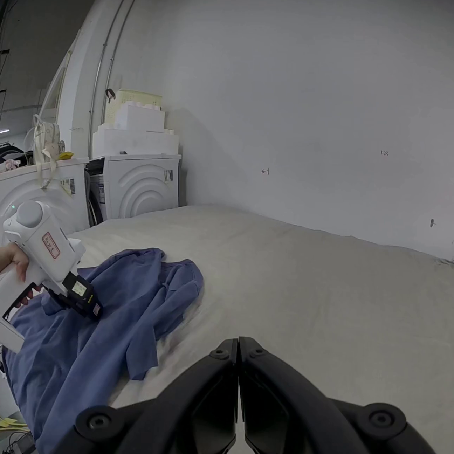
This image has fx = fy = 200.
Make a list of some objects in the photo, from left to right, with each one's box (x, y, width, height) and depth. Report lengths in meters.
1. white washing machine: [88, 154, 93, 66]; 0.950 m
2. white foam box: [92, 125, 87, 33]; 0.775 m
3. white foam box: [115, 102, 50, 30]; 0.832 m

